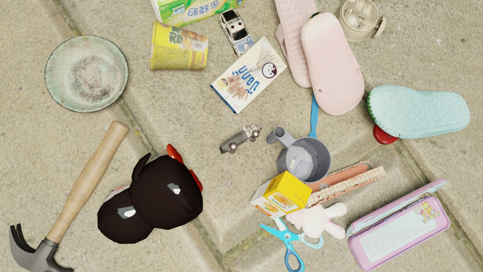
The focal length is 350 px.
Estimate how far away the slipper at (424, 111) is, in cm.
71.9
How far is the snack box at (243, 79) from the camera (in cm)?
71.2
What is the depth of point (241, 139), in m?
0.674
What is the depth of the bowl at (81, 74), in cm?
68.8
